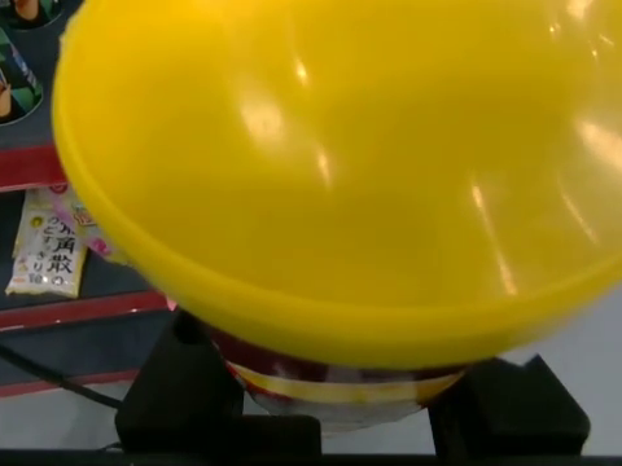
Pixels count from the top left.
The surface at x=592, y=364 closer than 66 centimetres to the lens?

No.

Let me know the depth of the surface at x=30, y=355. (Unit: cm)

The camera is 108.7 centimetres from the surface at x=30, y=355.

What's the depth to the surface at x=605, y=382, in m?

1.238 metres, roughly.

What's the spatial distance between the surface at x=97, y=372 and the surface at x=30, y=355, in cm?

roughly 19.2 centimetres

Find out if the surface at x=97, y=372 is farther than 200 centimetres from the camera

No.

